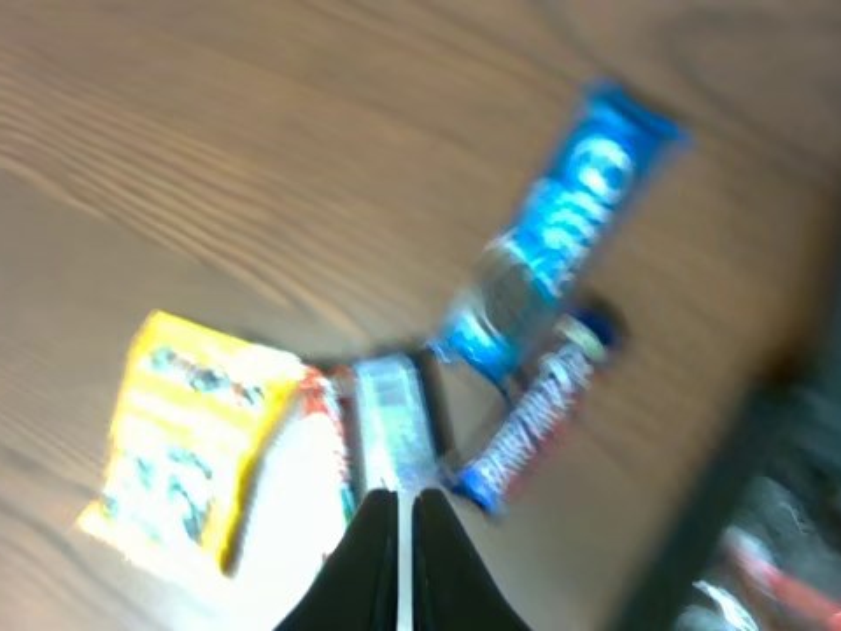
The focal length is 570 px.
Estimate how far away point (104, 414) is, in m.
0.42
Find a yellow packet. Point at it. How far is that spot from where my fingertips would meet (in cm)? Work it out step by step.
Where the fingertips would meet: at (396, 517), depth: about 9.5 cm
Yellow packet: at (209, 386), depth: about 38.2 cm
Ahead = object depth - fingertip depth = 38.2 - 9.5 = 28.7 cm
Right of the fingertips: about -12.8 cm
Down from the fingertips: about 1.4 cm
Distance = sqrt(ahead^2 + right^2 + down^2) = sqrt(28.7^2 + (-12.8)^2 + 1.4^2) = 31.5 cm
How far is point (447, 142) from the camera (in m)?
0.37
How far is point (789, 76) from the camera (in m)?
0.33
